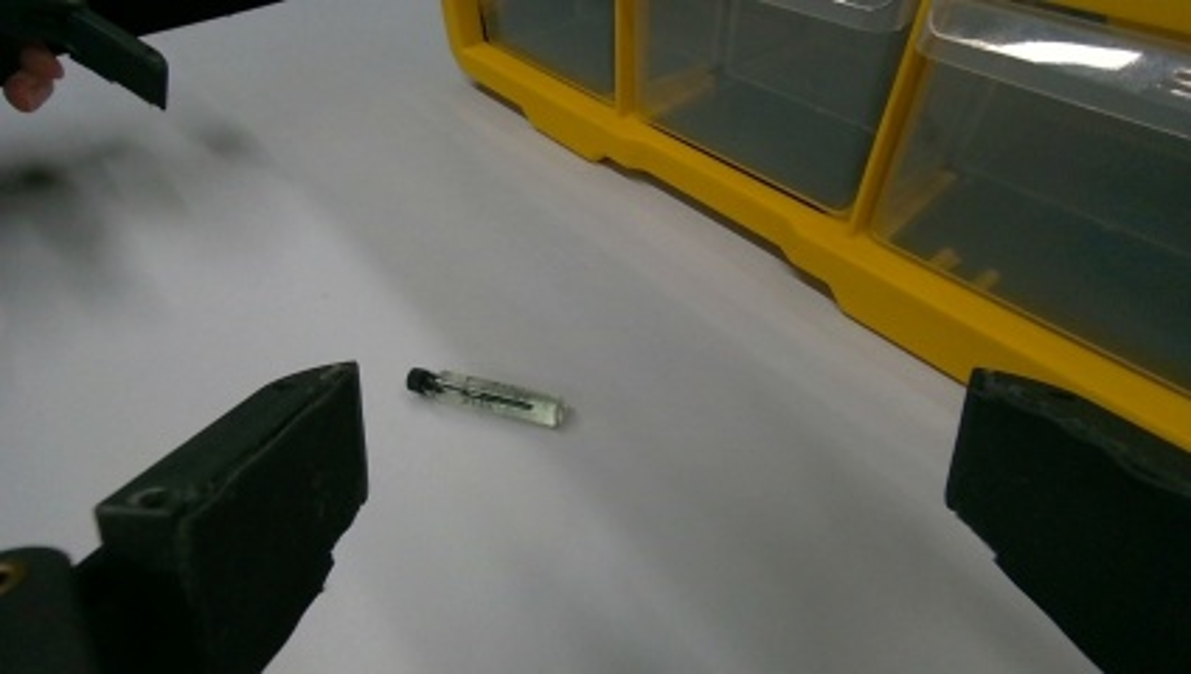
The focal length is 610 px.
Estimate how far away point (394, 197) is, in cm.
28.6
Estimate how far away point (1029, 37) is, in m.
0.142
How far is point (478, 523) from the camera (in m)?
0.174
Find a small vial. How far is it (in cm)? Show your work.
Position in the image: (487, 397)
Edge pixels: (407, 376), (563, 414)
Size in pixels = √((563 − 407)² + (414 − 376)²) = 161 px
True size ≈ 5.4 cm
Depth = focal length × true size ÷ size in pixels = 610 × 5.4 ÷ 161 = 20.5 cm
